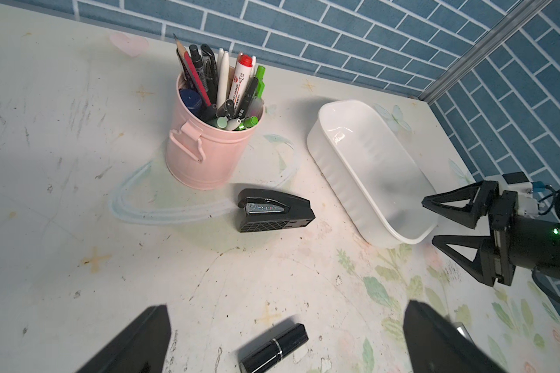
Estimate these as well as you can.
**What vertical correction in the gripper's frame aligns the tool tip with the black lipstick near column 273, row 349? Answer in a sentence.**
The TCP, moving up or down in gripper coordinates to center on the black lipstick near column 273, row 349, needs to go 195 millimeters down.

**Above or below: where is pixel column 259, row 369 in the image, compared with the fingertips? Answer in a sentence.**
Pixel column 259, row 369 appears below the fingertips in the image.

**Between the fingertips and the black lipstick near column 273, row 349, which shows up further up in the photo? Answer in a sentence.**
In the photo, the fingertips appear further up.

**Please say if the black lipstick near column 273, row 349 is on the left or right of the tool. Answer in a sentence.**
Compared with the jaws, the black lipstick near column 273, row 349 is off to the left.

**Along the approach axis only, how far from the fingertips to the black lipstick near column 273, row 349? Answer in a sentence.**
The gripper's remaining advance to be level with the black lipstick near column 273, row 349 is 95 millimeters.

